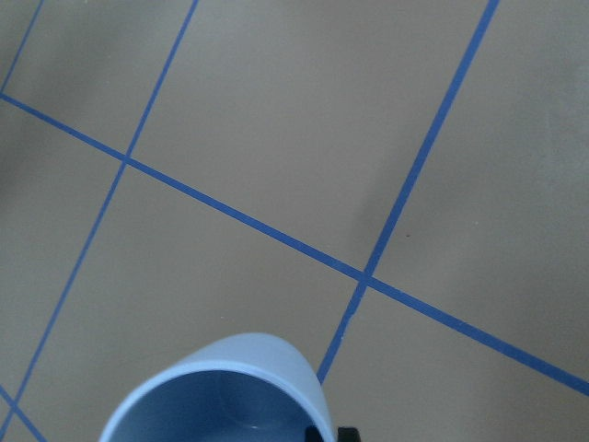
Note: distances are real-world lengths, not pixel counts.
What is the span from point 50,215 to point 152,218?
0.217 m

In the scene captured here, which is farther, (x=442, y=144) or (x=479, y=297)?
(x=442, y=144)

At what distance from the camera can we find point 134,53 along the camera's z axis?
651mm

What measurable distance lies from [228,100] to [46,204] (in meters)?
0.360

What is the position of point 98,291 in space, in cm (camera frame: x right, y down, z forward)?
(-27.3, 10.0, 58.8)

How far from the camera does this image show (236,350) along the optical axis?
0.174m

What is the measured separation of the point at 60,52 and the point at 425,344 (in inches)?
29.78

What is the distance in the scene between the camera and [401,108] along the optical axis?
1.457ft

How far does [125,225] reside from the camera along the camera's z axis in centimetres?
58.9

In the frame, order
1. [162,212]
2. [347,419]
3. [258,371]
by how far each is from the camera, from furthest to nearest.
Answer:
[162,212]
[347,419]
[258,371]

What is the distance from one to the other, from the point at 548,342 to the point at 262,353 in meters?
0.276

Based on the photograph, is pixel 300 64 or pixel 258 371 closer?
pixel 258 371

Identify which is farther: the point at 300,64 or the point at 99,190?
the point at 99,190

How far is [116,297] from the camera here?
22.47 inches

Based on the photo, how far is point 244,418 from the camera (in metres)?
0.212

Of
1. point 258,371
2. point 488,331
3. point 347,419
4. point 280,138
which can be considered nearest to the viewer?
point 258,371

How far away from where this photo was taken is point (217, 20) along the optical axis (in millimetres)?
587

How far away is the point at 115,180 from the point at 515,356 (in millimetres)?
544

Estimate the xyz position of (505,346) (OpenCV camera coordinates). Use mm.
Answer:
(179, 108, 361)

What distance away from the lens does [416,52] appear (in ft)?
1.472

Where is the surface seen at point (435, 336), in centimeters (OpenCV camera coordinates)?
(12.9, 10.7, 38.7)

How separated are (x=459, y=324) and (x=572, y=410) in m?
0.103

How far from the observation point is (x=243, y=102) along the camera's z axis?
0.539 m
